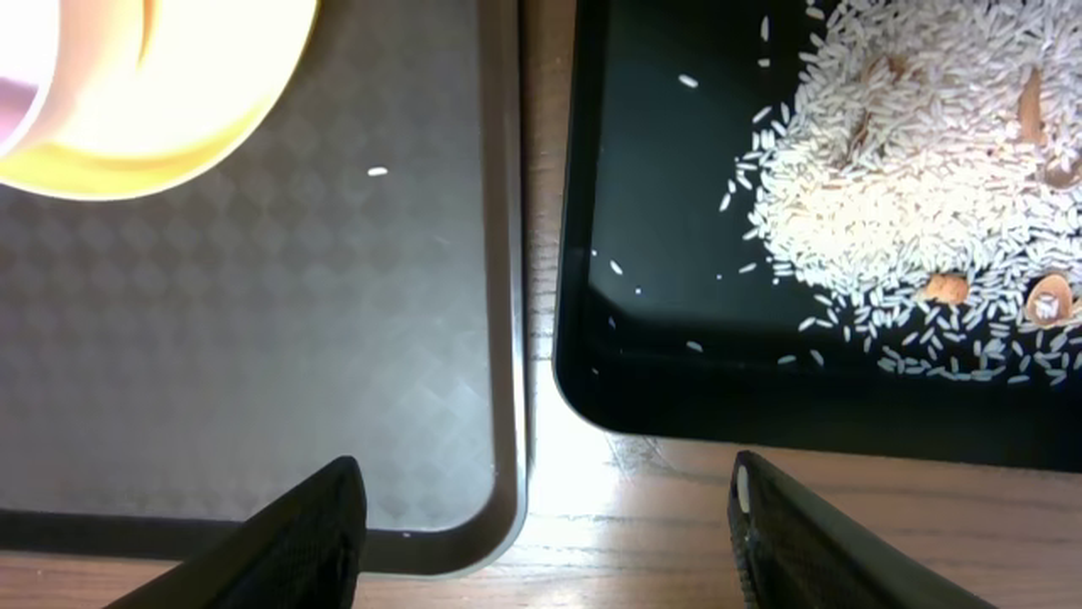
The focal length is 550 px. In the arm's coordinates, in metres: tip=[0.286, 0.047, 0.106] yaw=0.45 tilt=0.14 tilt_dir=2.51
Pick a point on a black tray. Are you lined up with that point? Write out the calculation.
Black tray: at (660, 134)
Where the gripper would land: (554, 336)
Gap right in the picture ≈ 0.034 m
Gap up in the picture ≈ 0.060 m
Picture right, in the arm's axes = (cos(yaw), sin(yaw)) = (cos(0.45), sin(0.45)) = (0.900, 0.435)
Picture up, in the arm's axes = (-sin(yaw), cos(yaw)) = (-0.435, 0.900)
Move = gap right * picture right + gap up * picture up = 0.034 * (0.900, 0.435) + 0.060 * (-0.435, 0.900) = (0.005, 0.069) m
New position = tip + move = (0.286, 0.047) + (0.005, 0.069) = (0.291, 0.116) m
Distance to move = sqrt(0.005^2 + 0.069^2) = 0.069 m
Lined up (within 0.02 m)? 0.069 >= 0.02, so no
